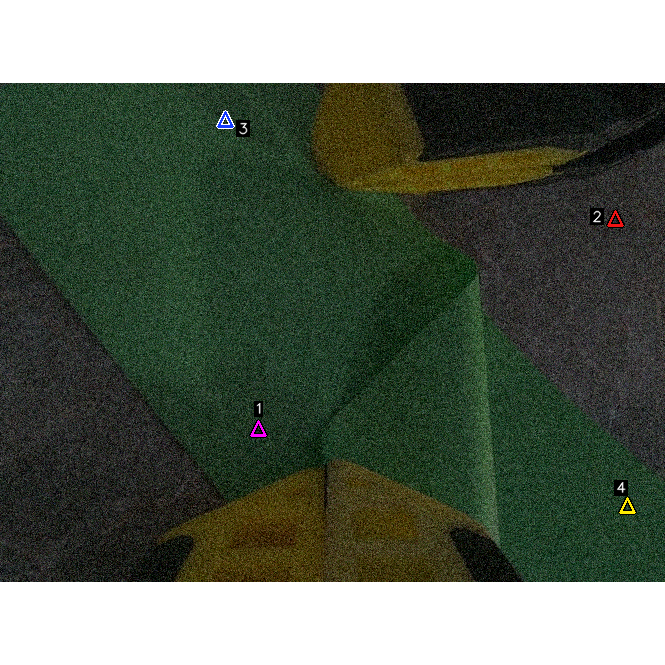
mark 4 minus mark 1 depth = 3.3 cm
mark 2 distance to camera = 19.4 cm
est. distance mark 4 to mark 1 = 11.9 cm
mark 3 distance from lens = 11.3 cm
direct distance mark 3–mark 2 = 18.6 cm
